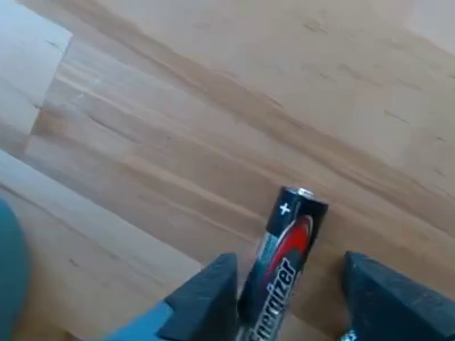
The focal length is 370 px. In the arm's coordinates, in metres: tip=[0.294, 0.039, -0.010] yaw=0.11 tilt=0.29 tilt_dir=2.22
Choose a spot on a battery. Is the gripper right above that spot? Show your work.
Battery: pixel (276, 275)
Spot straight below the gripper: (297, 266)
Error right in the picture ≈ -0.005 m
Error up in the picture ≈ 0.000 m
Picture right, in the arm's axes = (cos(yaw), sin(yaw)) = (cos(0.11), sin(0.11)) = (0.994, 0.110)
Picture up, in the arm's axes = (-sin(yaw), cos(yaw)) = (-0.110, 0.994)
Move = error right × picture right + error up × picture up = -0.005 × (0.994, 0.110) + 0.000 × (-0.110, 0.994) = (-0.005, -0.001) m
New position = tip + move = (0.294, 0.039) + (-0.005, -0.001) = (0.289, 0.038) m
Length of the move = √((-0.005)² + (-0.001)²) = 0.005 m
Lined up (within 0.02 m)? 0.005 < 0.02, so yes
